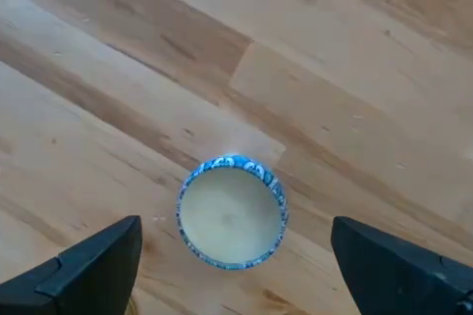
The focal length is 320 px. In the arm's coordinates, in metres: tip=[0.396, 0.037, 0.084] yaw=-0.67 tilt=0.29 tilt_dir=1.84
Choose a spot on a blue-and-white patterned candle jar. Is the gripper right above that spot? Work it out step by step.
Blue-and-white patterned candle jar: pixel (232, 203)
Going straight down, the gripper lands at: (260, 187)
Offset right in the image ≈ -0.015 m
Offset up in the image ≈ -0.010 m
Image right, in the arm's axes = (cos(yaw), sin(yaw)) = (cos(-0.67), sin(-0.67)) = (0.784, -0.621)
Image up, in the arm's axes = (-sin(yaw), cos(yaw)) = (0.621, 0.784)
Move = offset right × image right + offset up × image up = -0.015 × (0.784, -0.621) + (-0.010) × (0.621, 0.784) = (-0.018, 0.001) m
New position = tip + move = (0.396, 0.037) + (-0.018, 0.001) = (0.378, 0.038) m
Distance to move = √((-0.018)² + 0.001²) = 0.018 m
Lined up (within 0.02 m)? 0.018 < 0.02, so yes
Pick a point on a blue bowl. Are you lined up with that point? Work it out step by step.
Blue bowl: pixel (228, 162)
Going straight down, the gripper lands at: (260, 187)
Offset right in the image ≈ -0.018 m
Offset up in the image ≈ 0.013 m
Image right, in the arm's axes = (cos(yaw), sin(yaw)) = (cos(-0.67), sin(-0.67)) = (0.784, -0.621)
Image up, in the arm's axes = (-sin(yaw), cos(yaw)) = (0.621, 0.784)
Move = offset right × image right + offset up × image up = -0.018 × (0.784, -0.621) + 0.013 × (0.621, 0.784) = (-0.006, 0.021) m
New position = tip + move = (0.396, 0.037) + (-0.006, 0.021) = (0.390, 0.058) m
Distance to move = √((-0.006)² + 0.021²) = 0.022 m
Lined up (within 0.02 m)? 0.022 ≥ 0.02, so no
